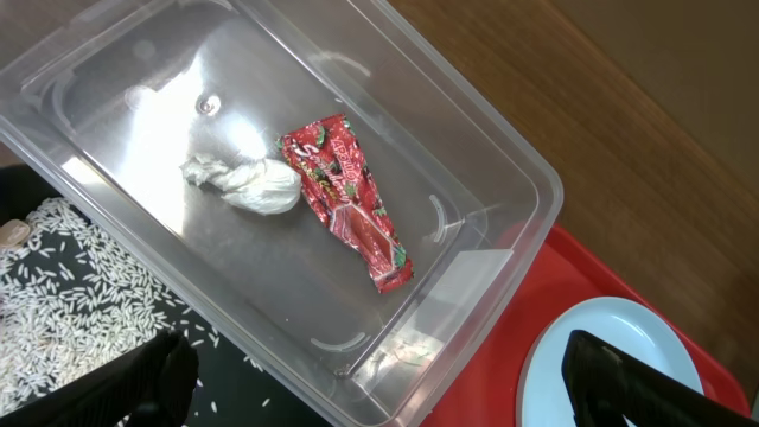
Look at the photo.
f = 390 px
Tell me how far the end effector's fingertips are from the white tissue. In inches, please.

It's 6.9 in.

